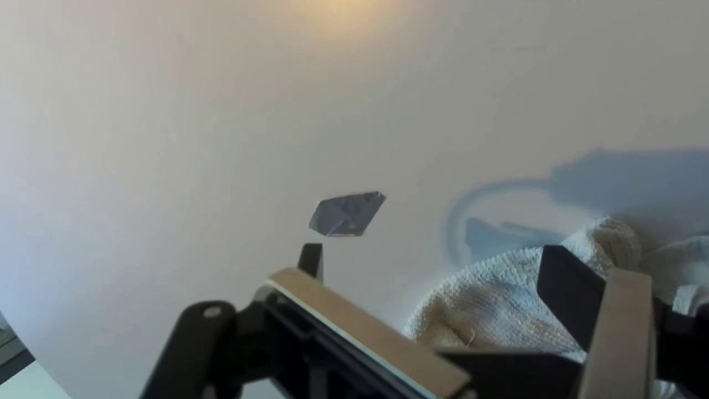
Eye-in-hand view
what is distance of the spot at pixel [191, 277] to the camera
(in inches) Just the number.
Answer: 17.1
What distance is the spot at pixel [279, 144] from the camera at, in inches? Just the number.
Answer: 13.8
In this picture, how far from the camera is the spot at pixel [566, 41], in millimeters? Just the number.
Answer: 268
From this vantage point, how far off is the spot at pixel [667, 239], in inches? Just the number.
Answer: 11.6
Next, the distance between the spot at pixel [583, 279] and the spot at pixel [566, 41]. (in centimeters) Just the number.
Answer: 19.7
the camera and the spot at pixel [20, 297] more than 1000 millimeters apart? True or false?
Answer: False
